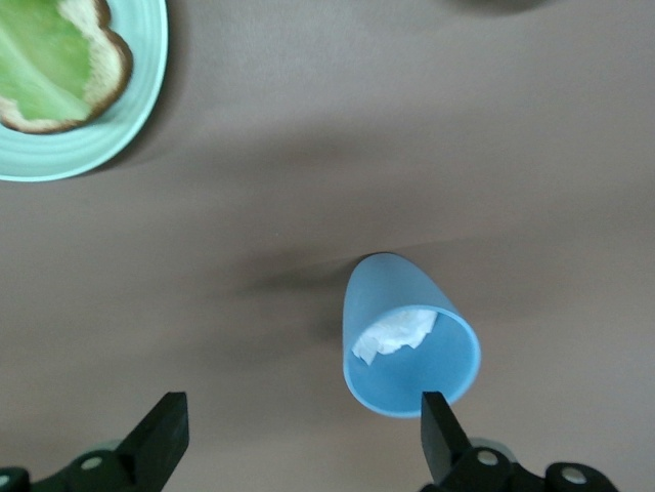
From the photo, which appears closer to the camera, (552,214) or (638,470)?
(552,214)

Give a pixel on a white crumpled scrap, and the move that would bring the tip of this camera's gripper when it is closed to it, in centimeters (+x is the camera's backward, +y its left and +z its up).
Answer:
[394, 332], offset (-12.2, -5.6, 0.3)

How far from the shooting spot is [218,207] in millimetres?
289

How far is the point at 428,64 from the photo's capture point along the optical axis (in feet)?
0.854

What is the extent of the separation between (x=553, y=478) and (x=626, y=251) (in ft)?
0.983

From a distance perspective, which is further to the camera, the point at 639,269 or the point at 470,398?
the point at 470,398

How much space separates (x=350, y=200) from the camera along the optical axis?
293 millimetres

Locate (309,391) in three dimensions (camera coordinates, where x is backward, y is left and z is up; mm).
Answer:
(-358, 19, -127)

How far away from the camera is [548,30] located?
0.256 m

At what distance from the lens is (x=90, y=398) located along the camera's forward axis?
0.348 metres

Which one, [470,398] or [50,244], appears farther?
[470,398]

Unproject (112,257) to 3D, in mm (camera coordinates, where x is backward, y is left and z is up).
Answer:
(-300, 166, -6)

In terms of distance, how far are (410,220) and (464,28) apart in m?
0.132

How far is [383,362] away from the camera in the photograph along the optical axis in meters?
0.286

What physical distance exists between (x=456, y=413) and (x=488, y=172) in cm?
23.1

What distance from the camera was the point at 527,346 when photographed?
353mm

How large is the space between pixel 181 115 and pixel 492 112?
8.38 inches

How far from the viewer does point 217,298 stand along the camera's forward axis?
0.317 m
